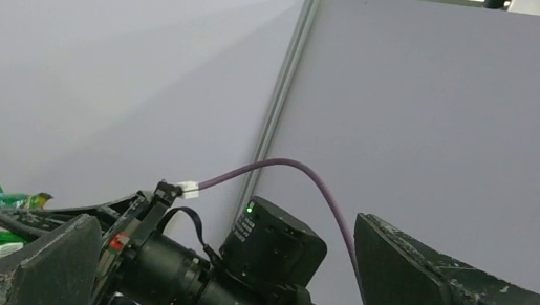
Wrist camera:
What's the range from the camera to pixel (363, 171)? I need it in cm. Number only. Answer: 103.9
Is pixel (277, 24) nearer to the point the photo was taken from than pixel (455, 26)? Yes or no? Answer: No
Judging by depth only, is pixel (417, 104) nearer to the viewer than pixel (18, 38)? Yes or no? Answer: No
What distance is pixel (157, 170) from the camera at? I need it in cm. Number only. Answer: 99.1
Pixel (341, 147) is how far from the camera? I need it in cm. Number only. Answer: 107.6
